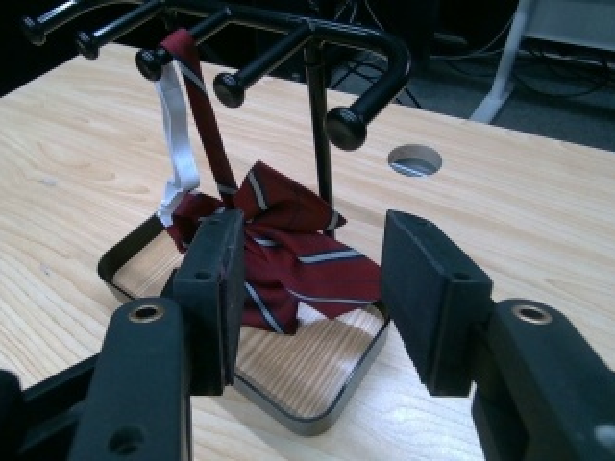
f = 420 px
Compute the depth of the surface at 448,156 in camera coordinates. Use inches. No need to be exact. 16
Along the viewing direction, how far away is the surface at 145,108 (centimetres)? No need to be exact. 50
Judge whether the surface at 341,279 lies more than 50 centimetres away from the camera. nope
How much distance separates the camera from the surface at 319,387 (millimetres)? 249
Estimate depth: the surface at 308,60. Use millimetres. 174
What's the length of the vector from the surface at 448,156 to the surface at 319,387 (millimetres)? 255
